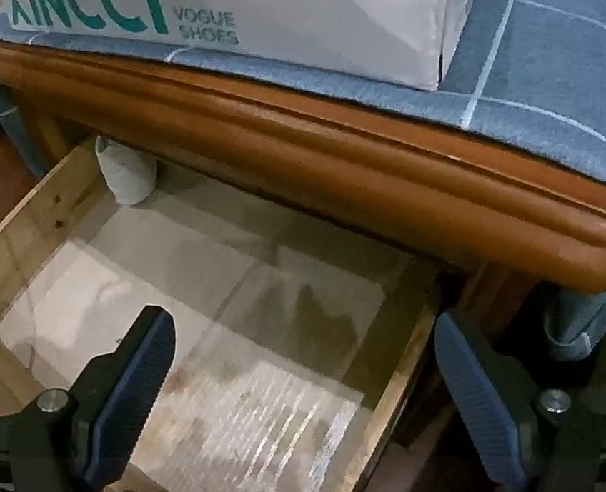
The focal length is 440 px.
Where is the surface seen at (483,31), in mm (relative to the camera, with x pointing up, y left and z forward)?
(101, -88, 180)

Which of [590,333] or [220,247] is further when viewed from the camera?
[220,247]

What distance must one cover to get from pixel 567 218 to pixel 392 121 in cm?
6.7

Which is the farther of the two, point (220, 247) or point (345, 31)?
point (220, 247)

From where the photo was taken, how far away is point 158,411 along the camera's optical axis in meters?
0.307

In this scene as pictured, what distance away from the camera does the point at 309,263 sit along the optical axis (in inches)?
14.83

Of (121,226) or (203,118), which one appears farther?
(121,226)

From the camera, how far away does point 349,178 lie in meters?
0.149

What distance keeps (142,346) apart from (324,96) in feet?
0.347

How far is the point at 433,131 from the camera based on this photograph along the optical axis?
137 mm

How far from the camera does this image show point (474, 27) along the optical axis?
183 millimetres

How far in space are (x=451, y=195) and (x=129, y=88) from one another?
5.80 inches

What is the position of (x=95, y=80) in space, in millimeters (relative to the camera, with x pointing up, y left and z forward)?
(81, 105, 192)

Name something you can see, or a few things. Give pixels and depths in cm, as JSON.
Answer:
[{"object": "drawer", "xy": [26, 213], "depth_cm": 35.5}]

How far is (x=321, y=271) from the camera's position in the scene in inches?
14.58

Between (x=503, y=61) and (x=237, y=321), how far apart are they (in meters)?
0.271

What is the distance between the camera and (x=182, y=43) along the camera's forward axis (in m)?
0.182

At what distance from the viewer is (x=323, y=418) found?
298 millimetres
